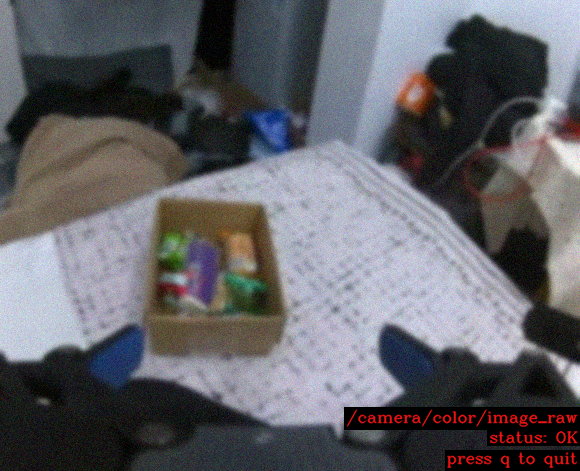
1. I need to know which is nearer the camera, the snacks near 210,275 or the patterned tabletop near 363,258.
The snacks.
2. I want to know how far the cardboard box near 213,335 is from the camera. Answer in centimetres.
About 38.4 cm.
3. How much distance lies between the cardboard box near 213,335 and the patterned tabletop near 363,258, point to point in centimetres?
About 30.3 cm.
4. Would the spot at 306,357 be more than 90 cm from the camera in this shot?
No.
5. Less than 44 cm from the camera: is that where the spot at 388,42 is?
No.
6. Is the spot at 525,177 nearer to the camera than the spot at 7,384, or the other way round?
The spot at 7,384.
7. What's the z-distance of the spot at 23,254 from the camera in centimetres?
About 48.6 cm.
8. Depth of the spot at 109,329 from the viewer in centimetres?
About 42.7 cm.
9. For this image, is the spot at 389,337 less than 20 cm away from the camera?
Yes.
